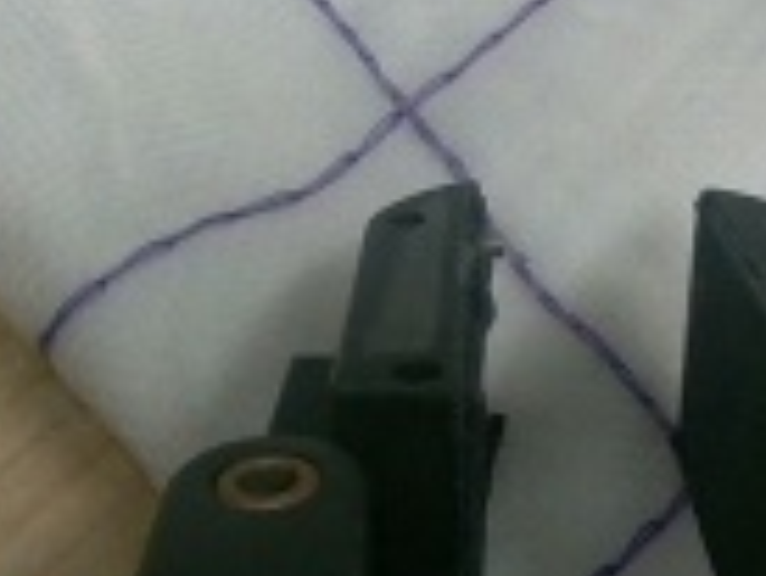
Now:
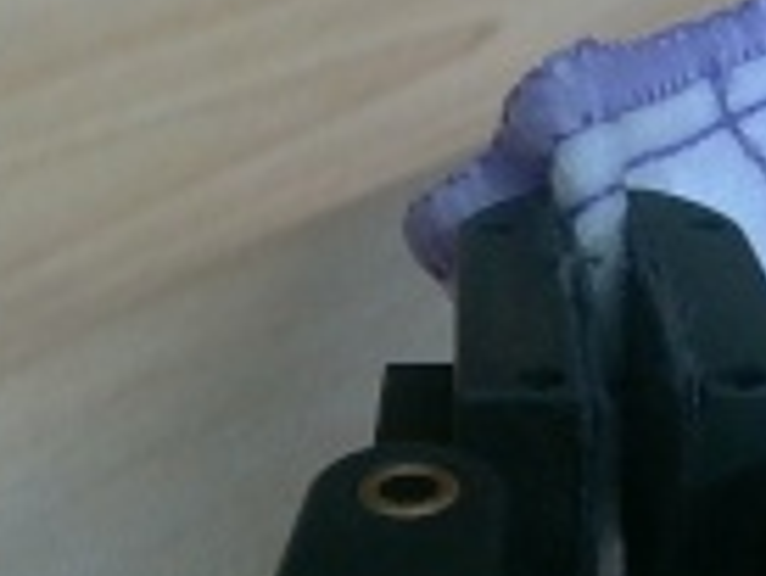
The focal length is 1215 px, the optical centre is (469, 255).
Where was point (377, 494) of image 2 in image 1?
on the gripper
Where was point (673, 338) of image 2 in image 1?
on the gripper
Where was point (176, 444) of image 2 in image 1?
out of view
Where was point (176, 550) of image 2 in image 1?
out of view
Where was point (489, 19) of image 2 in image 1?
out of view
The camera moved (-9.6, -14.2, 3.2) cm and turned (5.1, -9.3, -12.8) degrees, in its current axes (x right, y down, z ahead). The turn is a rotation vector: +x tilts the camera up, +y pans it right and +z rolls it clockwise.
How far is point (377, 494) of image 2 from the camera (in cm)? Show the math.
In image 1: it moves with the camera, so can't triangulate
Depth ≈ 7.2 cm
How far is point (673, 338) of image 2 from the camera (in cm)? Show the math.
In image 1: it moves with the camera, so can't triangulate
Depth ≈ 8.3 cm
